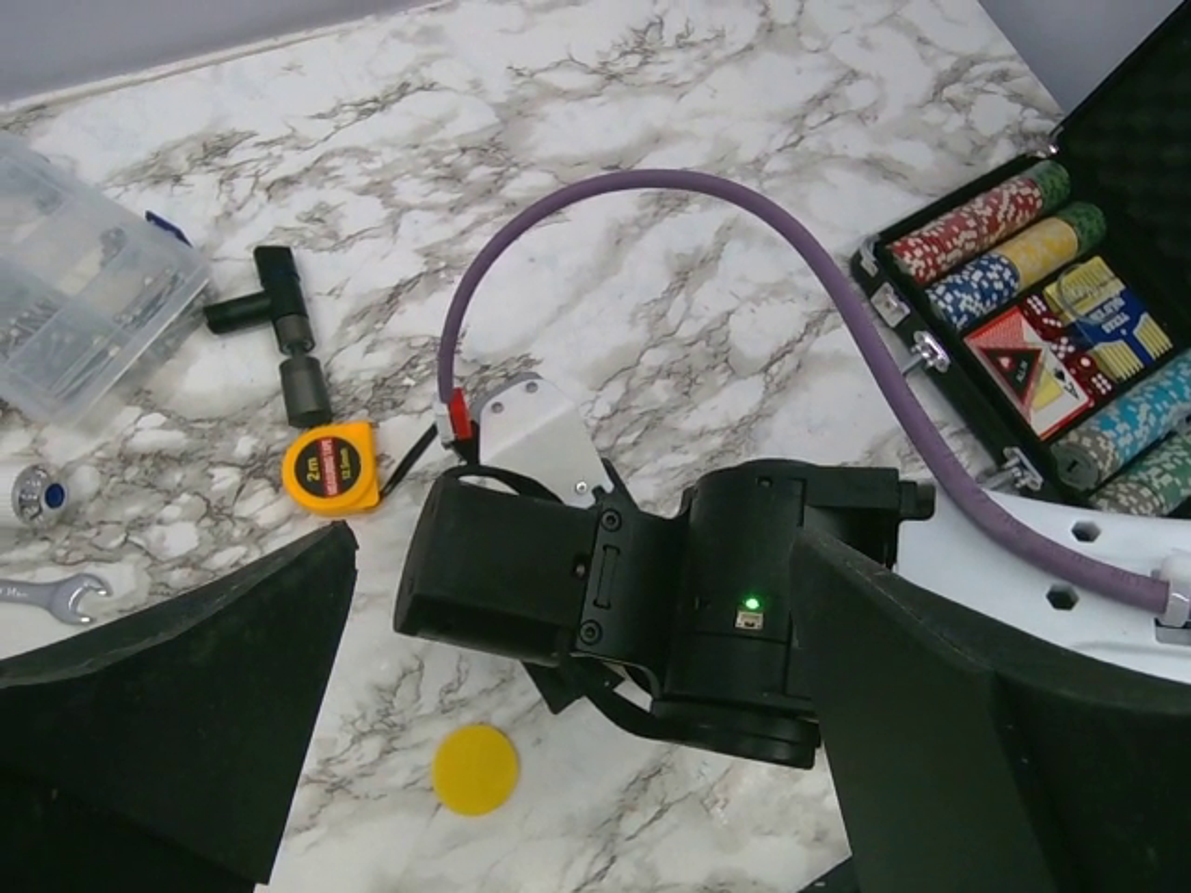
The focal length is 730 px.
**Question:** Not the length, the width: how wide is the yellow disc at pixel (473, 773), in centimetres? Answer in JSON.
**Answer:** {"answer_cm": 5.0}

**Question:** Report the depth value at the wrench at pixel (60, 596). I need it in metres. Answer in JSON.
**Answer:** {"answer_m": 0.423}

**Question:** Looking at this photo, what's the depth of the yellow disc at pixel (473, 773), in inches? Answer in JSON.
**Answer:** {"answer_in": 16.8}

